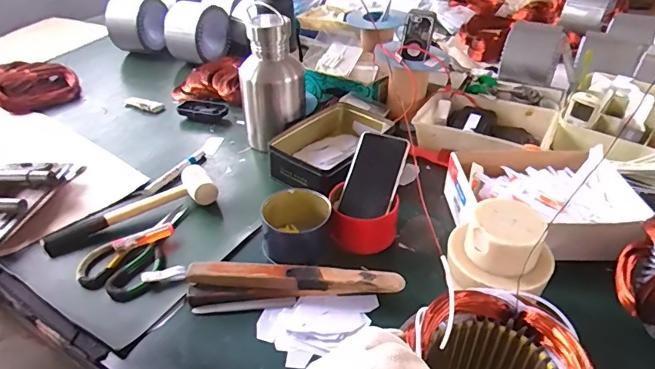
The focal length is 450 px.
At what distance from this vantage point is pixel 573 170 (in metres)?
0.730

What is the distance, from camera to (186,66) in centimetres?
125.6

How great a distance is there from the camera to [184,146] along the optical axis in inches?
36.32

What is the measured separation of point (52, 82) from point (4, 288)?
0.663 metres

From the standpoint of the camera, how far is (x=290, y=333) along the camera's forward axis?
1.802ft

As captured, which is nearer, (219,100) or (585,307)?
(585,307)

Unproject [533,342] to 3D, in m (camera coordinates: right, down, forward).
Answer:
(0.170, 0.131, 0.369)

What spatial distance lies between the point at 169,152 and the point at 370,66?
500 millimetres

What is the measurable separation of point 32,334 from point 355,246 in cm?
134.0

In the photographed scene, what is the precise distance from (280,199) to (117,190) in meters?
0.335

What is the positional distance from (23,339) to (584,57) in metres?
1.755

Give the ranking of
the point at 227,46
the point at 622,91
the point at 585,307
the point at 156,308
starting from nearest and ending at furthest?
the point at 156,308 → the point at 585,307 → the point at 622,91 → the point at 227,46

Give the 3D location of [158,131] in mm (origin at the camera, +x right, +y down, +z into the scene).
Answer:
(-362, -113, 958)

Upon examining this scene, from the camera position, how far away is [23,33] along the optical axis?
4.445ft

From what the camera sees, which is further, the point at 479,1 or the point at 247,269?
the point at 479,1

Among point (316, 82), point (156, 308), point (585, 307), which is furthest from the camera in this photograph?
point (316, 82)

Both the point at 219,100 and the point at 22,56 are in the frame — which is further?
the point at 22,56

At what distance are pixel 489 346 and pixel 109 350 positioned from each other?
426 millimetres

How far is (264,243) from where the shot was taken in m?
0.660

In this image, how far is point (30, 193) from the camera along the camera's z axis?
739mm

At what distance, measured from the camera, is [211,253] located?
2.191 ft

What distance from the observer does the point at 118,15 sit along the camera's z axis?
132.3 centimetres

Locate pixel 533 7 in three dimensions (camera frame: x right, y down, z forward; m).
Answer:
(0.693, -0.596, 1.505)
